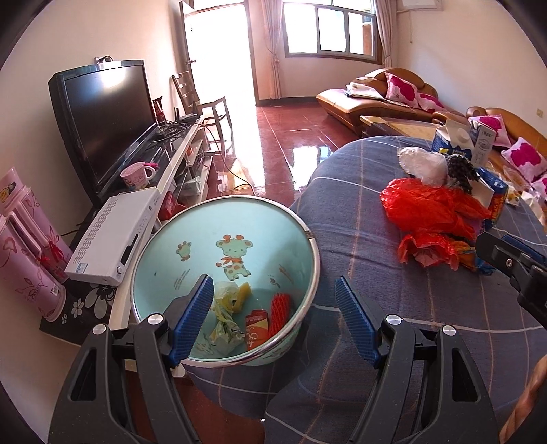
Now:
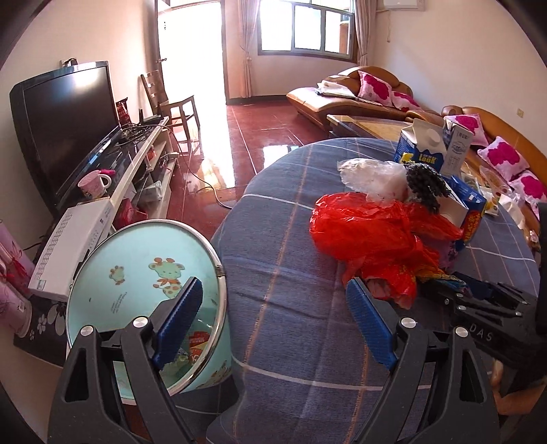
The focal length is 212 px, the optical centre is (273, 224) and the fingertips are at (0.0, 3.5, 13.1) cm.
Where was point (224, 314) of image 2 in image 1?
[319, 269]
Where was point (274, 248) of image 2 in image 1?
[352, 217]
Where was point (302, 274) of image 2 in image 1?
[377, 237]
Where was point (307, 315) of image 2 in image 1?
[386, 266]
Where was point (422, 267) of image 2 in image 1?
[455, 243]
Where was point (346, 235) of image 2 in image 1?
[414, 210]
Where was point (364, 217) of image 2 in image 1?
[423, 197]
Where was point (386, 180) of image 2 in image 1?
[433, 165]
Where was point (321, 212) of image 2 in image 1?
[395, 192]
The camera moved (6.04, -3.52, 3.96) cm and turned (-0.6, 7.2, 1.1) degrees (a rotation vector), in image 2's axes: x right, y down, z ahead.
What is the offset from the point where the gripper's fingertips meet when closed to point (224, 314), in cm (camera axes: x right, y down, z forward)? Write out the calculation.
Same point in image 1: (319, 269)
Lens distortion: too large to triangulate
Depth ≈ 16.0 cm
Right of the camera ≈ -4.0 cm
Down from the camera ≈ 7.4 cm
From the fingertips = (right, down, depth) − fingertips = (-4.0, 7.4, 16.0) − (0.0, 3.5, 13.1) = (-4.0, 3.9, 2.9) cm
Between the fingers? no
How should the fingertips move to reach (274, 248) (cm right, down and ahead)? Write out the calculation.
Same point in image 1: (352, 217)
Lens distortion: too large to triangulate
Depth ≈ 20.5 cm
Right of the camera = (x − centre x) × depth ÷ focal length = (274 − 273) × 20.5 ÷ 212 = 0.1 cm
Down from the camera = (y − centre y) × depth ÷ focal length = (248 − 224) × 20.5 ÷ 212 = 2.3 cm
From the fingertips = (right, down, depth) − fingertips = (0.1, 2.3, 20.5) − (0.0, 3.5, 13.1) = (0.1, -1.2, 7.4) cm
Between the fingers? no
